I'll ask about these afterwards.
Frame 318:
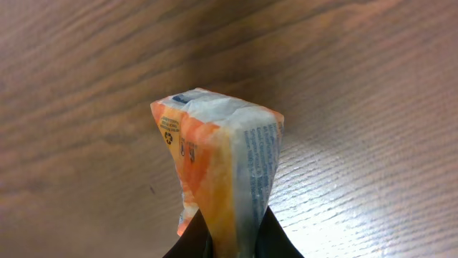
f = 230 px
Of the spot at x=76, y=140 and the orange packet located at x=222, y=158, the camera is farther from the spot at x=76, y=140.
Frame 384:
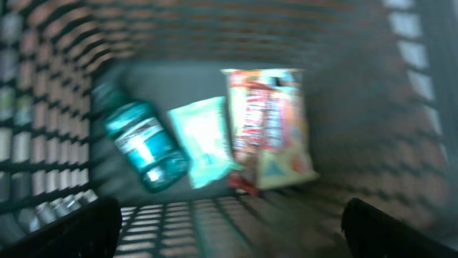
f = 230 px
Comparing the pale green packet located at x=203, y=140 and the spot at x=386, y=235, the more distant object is the pale green packet located at x=203, y=140.
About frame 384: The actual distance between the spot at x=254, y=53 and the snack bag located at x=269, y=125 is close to 12.2 centimetres.
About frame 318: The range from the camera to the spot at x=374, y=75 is 12.8 centimetres.
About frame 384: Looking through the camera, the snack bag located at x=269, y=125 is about 38.2 centimetres away.
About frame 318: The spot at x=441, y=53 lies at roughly 12.1 centimetres from the camera.
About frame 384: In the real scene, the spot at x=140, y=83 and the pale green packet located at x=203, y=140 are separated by 14.1 centimetres, point to point.
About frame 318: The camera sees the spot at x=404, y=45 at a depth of 12.4 centimetres.
